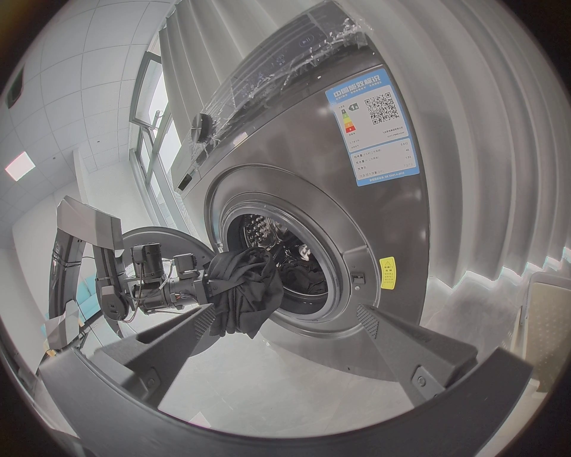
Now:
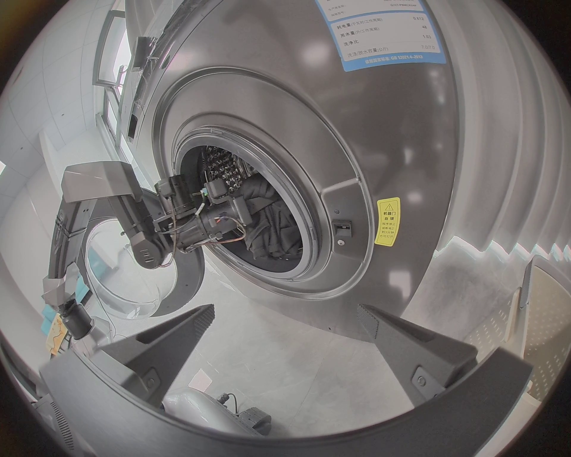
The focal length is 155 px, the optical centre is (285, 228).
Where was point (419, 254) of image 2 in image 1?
[415, 293]
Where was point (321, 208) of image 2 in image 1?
[342, 264]
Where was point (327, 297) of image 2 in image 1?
[347, 336]
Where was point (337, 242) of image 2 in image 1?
[354, 288]
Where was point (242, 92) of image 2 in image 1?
[289, 185]
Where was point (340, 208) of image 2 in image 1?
[355, 264]
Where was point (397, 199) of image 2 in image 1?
[392, 258]
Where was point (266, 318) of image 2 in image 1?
[286, 361]
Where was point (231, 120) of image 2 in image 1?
[278, 200]
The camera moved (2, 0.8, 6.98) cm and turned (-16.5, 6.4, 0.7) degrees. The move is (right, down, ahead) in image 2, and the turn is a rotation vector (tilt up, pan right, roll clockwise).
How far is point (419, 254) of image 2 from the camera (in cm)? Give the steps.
Same point in image 1: (415, 293)
Lens distortion: too large to triangulate
Depth ≈ 12.2 cm
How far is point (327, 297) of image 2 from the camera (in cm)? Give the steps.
Same point in image 1: (347, 336)
Lens distortion: too large to triangulate
Depth ≈ 27.8 cm
